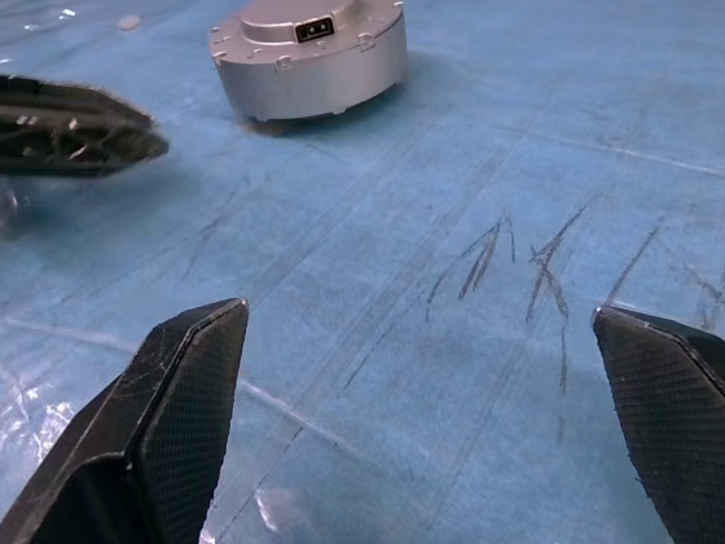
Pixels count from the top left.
From the camera's viewpoint, the farther of the spot at pixel (258, 352) and the spot at pixel (429, 211) is the spot at pixel (429, 211).
The spot at pixel (97, 119) lies at roughly 181 millimeters from the camera.
The camera sees the spot at pixel (1, 307) at a depth of 176 millimeters.
The direct distance between the spot at pixel (97, 119) and the spot at pixel (398, 150) works out to 113 millimeters.
The nearer to the camera, of the spot at pixel (86, 159) and the spot at pixel (575, 237), is the spot at pixel (575, 237).
The spot at pixel (398, 150) lies at roughly 209 millimeters from the camera.
Taking depth into account, the spot at pixel (258, 352) and the spot at pixel (86, 159) are 101 millimeters apart.
